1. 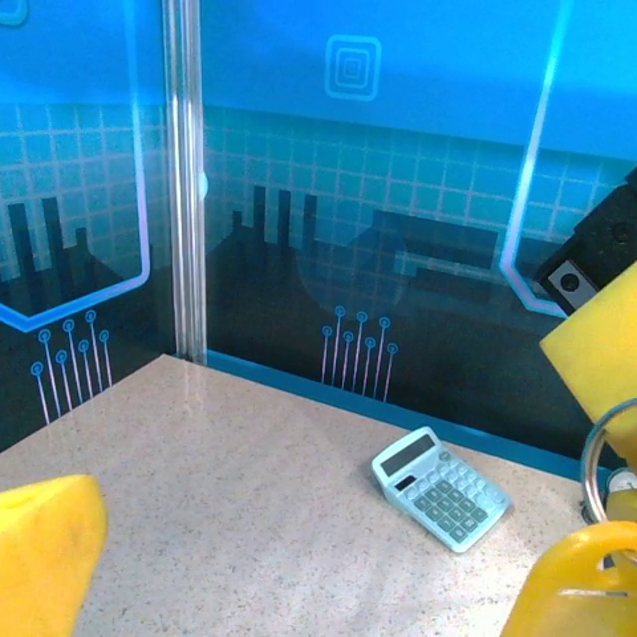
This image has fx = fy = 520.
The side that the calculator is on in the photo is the right.
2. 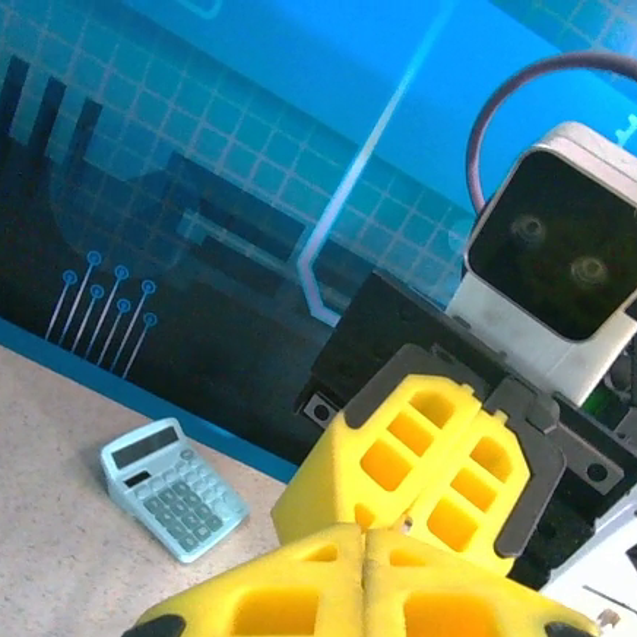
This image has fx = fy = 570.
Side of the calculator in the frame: left.
